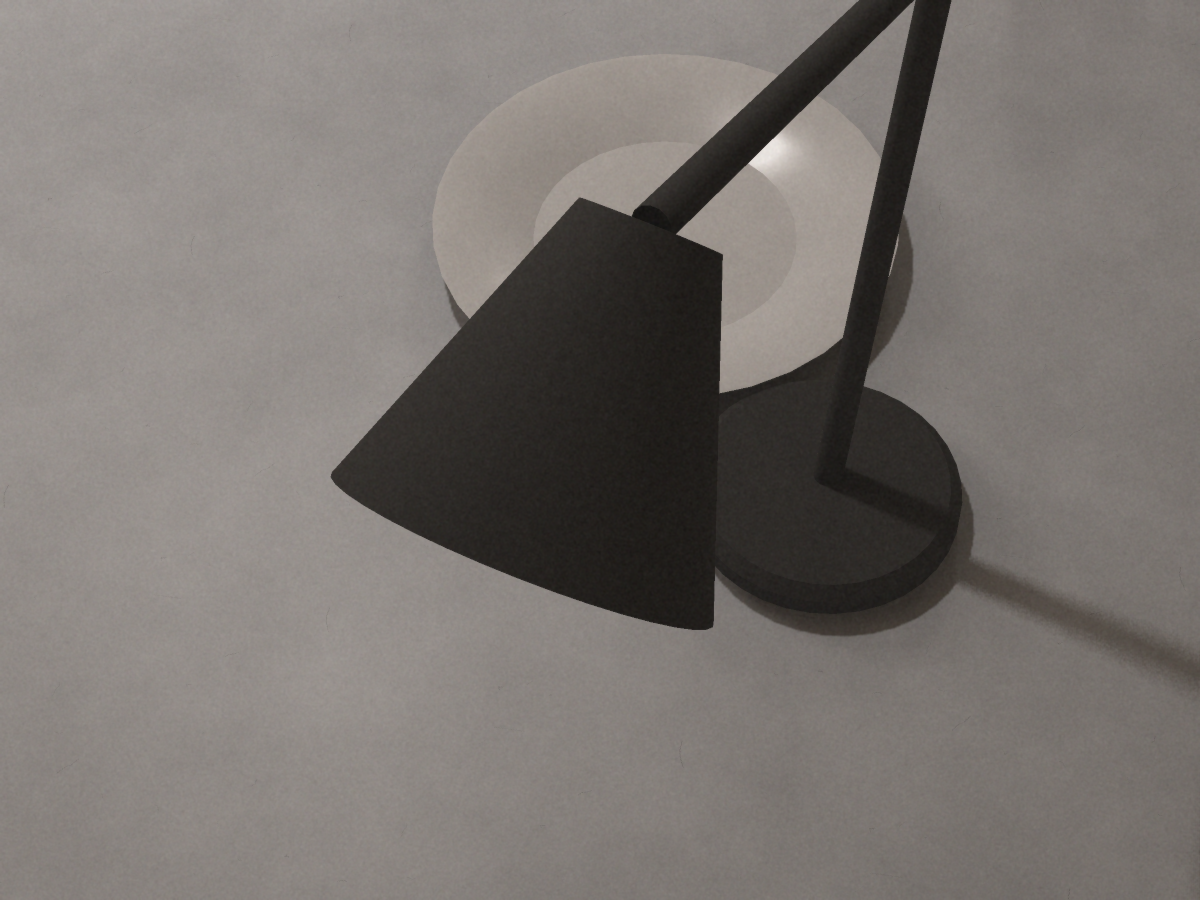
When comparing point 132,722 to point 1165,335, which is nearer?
point 132,722

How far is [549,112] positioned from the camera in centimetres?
100.1

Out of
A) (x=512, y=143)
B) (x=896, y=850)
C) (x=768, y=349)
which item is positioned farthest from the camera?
(x=512, y=143)

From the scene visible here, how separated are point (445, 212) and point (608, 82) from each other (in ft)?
0.362

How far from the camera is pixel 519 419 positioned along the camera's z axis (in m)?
0.524

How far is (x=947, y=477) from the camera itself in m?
0.867

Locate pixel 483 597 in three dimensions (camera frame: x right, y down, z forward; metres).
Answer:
(-0.046, 0.058, 0.858)

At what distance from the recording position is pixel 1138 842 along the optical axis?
31.06 inches

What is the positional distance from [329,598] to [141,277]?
0.644 ft

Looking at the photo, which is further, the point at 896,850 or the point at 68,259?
the point at 68,259

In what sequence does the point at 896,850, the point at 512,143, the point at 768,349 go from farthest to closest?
the point at 512,143 > the point at 768,349 > the point at 896,850

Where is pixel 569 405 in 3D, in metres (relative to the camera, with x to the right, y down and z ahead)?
(-0.007, -0.011, 0.525)

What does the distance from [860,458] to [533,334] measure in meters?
0.363

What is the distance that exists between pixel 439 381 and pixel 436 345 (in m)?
0.397

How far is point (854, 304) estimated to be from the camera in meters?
0.809

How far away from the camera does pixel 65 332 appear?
3.101ft

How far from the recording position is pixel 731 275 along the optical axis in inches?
37.47

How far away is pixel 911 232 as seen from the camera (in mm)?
970

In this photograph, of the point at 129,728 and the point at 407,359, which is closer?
the point at 129,728

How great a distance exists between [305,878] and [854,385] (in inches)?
10.89

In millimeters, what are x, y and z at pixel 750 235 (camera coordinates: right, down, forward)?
(67, -96, 966)

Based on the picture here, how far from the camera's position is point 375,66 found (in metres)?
1.042

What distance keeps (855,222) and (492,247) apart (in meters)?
0.161
